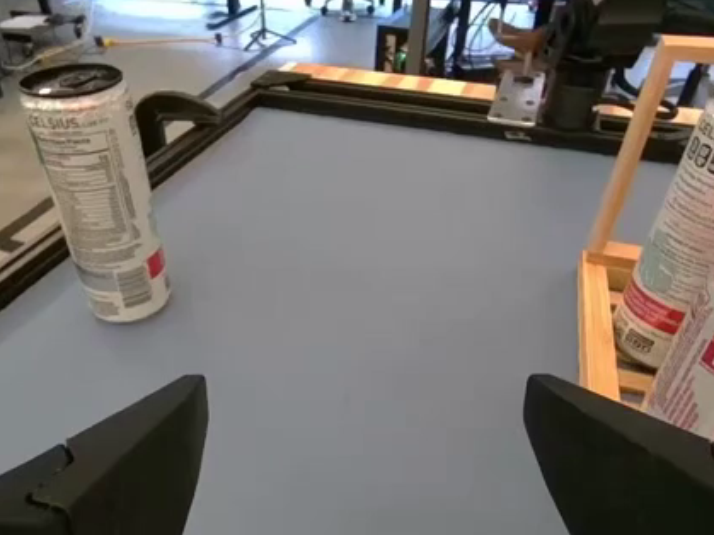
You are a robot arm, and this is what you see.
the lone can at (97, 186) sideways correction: 13.6cm left
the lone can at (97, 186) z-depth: 31.6cm
